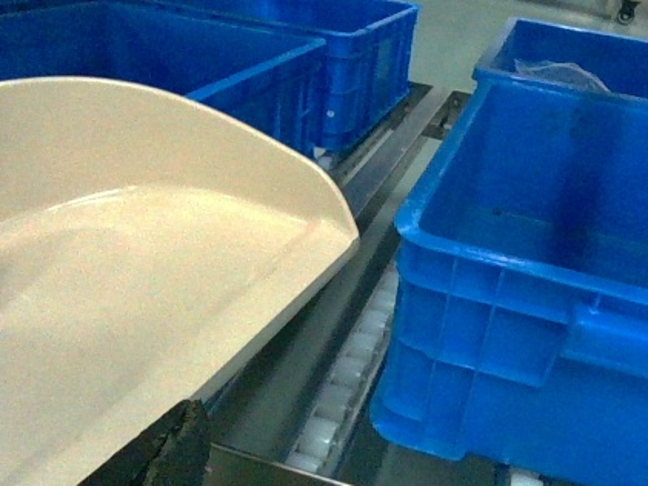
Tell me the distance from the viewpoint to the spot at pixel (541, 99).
Approx. 668 mm
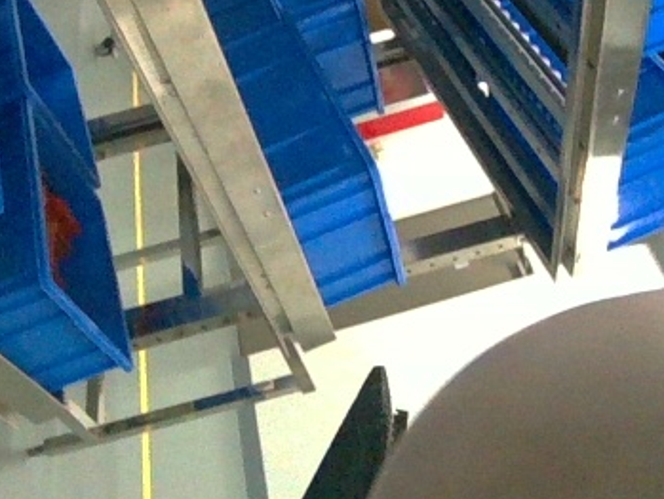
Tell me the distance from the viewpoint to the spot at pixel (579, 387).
Approx. 70 mm
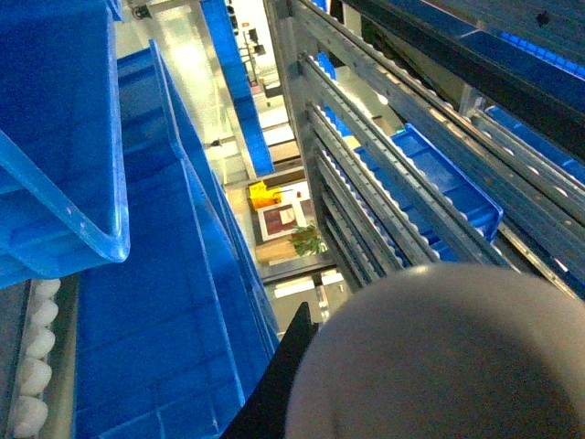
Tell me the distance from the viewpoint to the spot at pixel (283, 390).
Approx. 88 mm
